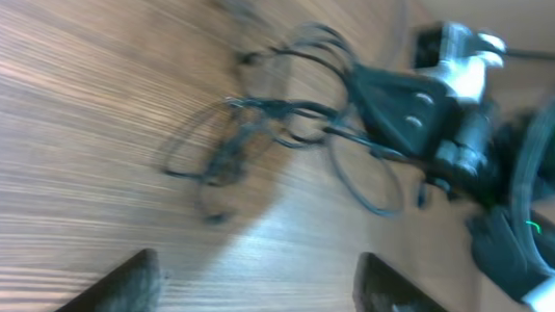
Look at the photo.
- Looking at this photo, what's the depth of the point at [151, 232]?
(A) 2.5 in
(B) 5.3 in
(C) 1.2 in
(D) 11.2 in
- D
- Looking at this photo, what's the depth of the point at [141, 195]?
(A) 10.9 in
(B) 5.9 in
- A
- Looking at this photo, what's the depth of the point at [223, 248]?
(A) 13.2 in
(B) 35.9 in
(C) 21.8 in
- A
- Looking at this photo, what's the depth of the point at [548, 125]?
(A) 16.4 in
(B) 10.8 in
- B
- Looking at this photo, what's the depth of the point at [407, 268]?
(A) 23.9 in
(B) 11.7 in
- A
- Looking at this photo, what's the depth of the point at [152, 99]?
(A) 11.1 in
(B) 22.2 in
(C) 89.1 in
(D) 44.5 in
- A
